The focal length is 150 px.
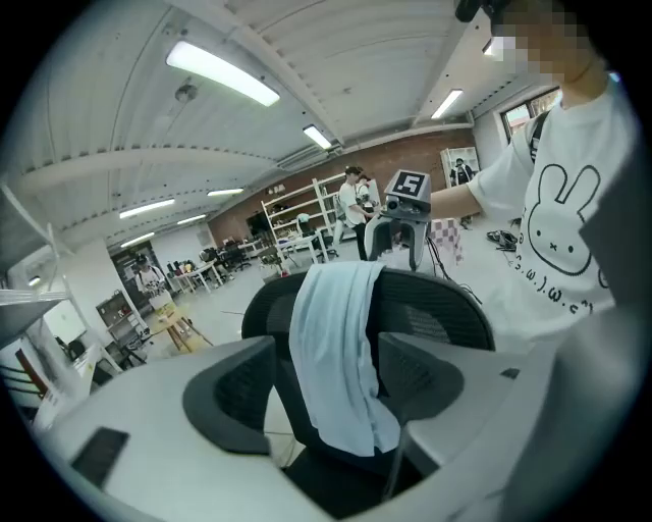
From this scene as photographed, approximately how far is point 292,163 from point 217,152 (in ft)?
7.150

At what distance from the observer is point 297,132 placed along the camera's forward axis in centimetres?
269.4

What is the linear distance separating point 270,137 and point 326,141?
1155 mm

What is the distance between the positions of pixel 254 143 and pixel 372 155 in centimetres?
321.2

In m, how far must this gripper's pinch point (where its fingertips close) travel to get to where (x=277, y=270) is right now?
3.069

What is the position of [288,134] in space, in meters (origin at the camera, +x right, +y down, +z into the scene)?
(-0.740, -2.597, 2.678)

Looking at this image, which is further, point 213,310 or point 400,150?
point 400,150

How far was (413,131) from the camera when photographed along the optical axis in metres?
3.155

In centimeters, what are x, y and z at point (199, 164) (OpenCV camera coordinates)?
(-250.1, -186.4, 229.0)

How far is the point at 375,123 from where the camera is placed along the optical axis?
2.984m

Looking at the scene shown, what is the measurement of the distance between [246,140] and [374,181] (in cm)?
320.5

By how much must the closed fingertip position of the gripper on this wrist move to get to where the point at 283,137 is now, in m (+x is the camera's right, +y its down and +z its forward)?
(-0.867, -2.624, 2.620)

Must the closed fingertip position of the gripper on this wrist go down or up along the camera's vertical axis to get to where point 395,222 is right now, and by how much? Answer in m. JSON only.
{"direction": "up", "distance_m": 0.119}

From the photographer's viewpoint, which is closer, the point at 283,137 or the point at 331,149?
the point at 283,137

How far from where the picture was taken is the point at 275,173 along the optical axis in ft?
15.313

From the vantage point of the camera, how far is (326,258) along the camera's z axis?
3.407 m

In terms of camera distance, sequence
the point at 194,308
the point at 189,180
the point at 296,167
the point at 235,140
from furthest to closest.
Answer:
the point at 296,167 → the point at 194,308 → the point at 189,180 → the point at 235,140

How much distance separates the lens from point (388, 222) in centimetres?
27.1

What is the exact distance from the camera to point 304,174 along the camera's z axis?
4.584 m

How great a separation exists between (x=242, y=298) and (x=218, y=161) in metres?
3.060

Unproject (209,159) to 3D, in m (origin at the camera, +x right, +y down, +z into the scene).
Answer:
(-2.274, -1.946, 2.318)

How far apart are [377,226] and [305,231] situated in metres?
3.121

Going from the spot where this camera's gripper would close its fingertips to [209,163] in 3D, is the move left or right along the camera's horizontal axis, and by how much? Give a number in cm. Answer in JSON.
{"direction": "left", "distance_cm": 240.7}

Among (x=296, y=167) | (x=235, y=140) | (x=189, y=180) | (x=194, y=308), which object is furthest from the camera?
(x=296, y=167)

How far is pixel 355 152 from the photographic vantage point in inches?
157.17

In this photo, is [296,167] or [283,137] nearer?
[283,137]

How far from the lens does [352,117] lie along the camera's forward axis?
256.9 cm
